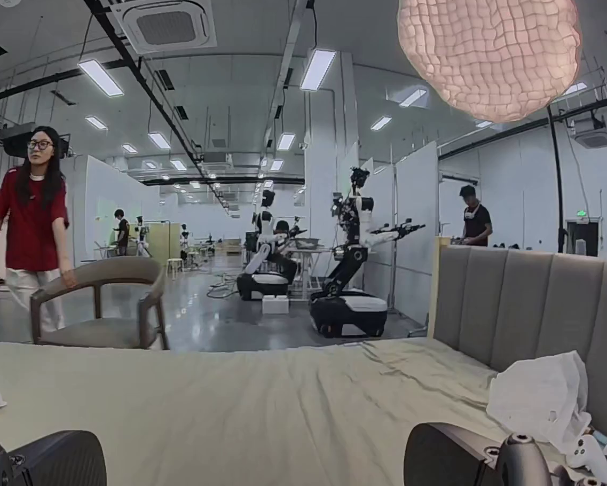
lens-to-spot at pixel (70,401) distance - 0.5m
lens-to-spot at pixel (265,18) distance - 4.5m
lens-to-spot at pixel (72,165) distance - 5.5m
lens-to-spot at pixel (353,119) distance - 6.1m
